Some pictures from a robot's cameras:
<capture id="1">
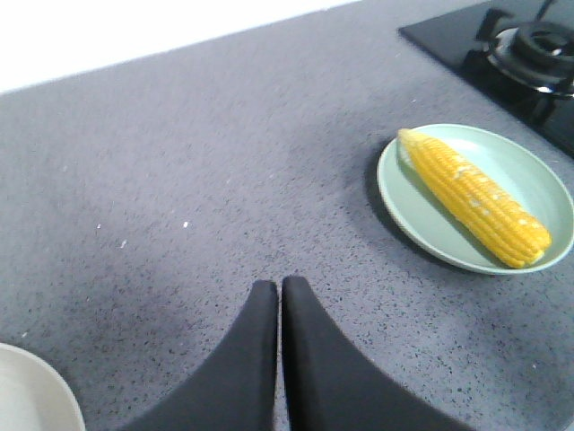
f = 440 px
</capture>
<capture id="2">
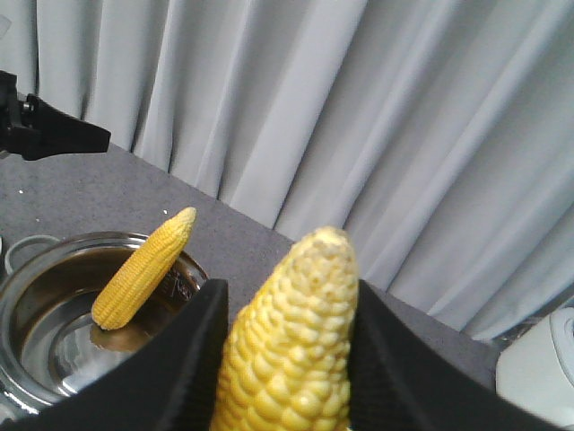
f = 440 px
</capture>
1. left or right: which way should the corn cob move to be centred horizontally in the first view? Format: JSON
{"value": "left"}
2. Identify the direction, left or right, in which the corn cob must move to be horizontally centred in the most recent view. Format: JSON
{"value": "right"}
